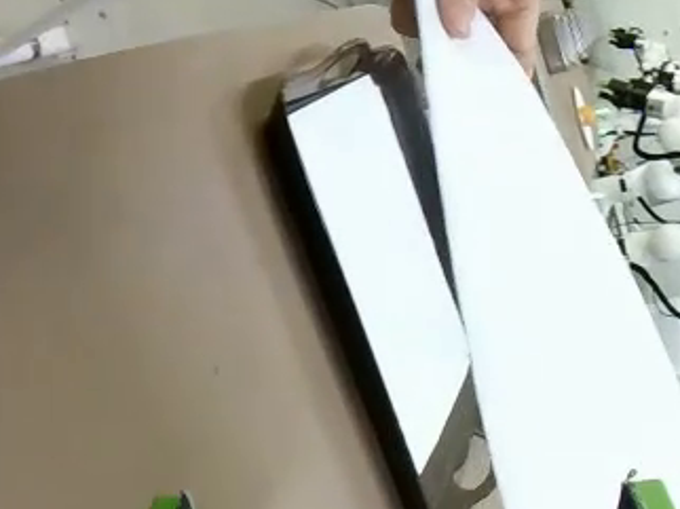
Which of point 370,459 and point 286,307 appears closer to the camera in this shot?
point 286,307

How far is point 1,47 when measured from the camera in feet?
4.622

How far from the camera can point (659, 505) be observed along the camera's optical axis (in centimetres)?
11.7

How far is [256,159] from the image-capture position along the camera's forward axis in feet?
1.644

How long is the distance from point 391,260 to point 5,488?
42.5 centimetres

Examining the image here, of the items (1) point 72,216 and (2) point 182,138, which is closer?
(1) point 72,216

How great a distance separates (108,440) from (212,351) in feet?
0.317

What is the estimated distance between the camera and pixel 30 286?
308 mm

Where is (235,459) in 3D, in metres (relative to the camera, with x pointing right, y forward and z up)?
(-0.058, 0.408, -0.112)

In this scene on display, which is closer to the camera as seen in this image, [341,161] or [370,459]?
[370,459]

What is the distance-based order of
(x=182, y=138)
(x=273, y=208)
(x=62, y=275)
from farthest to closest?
(x=273, y=208)
(x=182, y=138)
(x=62, y=275)

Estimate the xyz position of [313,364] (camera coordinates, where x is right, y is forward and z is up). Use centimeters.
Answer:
(-1.8, 50.7, -7.3)

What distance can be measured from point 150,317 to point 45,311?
70 millimetres

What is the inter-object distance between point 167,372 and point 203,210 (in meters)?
0.103

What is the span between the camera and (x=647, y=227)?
232.5cm

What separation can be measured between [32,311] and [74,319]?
0.025 m

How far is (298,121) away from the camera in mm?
547

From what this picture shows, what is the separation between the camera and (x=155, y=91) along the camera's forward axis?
0.416 m

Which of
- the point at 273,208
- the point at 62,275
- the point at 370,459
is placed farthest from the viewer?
the point at 370,459

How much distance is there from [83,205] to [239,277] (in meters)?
0.127

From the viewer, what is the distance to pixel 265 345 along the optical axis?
46.1 centimetres

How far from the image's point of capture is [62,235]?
1.085 ft

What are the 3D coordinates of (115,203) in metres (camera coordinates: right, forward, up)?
(-0.112, 0.369, 0.025)
